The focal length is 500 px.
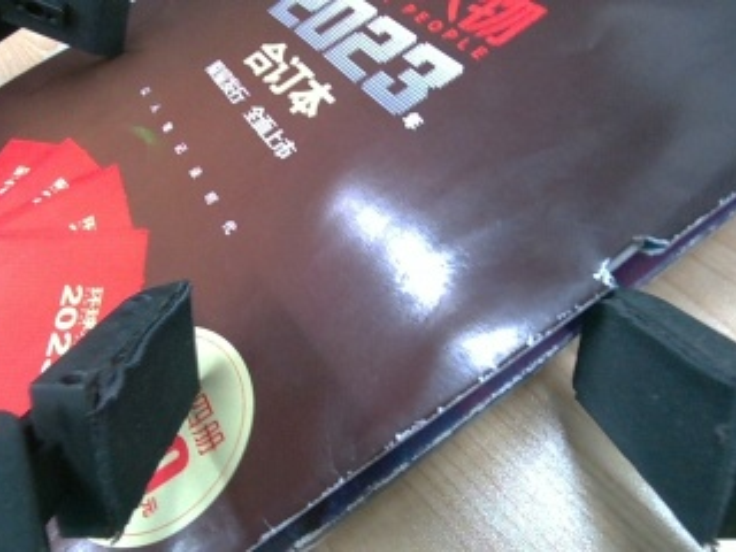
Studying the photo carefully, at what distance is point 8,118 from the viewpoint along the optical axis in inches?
6.95

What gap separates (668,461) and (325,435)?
0.162 feet

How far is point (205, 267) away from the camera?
3.97 inches

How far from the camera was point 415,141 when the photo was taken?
0.12 meters

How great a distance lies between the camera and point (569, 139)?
9.5 centimetres

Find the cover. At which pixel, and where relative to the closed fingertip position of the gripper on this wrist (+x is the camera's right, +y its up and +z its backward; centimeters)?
[376,173], offset (-0.1, 3.0, -0.4)

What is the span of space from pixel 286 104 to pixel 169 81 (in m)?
0.05

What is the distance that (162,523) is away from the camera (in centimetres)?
7.8

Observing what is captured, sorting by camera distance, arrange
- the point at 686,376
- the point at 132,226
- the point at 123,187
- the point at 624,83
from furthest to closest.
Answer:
the point at 123,187 > the point at 132,226 > the point at 624,83 > the point at 686,376

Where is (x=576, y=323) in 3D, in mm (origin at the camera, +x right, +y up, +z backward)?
(35, -8, -85)

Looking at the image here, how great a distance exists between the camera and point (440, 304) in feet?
0.28

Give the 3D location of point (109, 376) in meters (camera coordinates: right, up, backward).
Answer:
(-0.033, -0.013, -0.062)

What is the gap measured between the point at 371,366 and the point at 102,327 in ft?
0.14

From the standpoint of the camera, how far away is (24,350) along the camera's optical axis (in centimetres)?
10.2

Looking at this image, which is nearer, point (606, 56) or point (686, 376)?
point (686, 376)

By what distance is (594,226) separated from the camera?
86 mm

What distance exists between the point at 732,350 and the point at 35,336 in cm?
12.5

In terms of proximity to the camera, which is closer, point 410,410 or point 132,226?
point 410,410
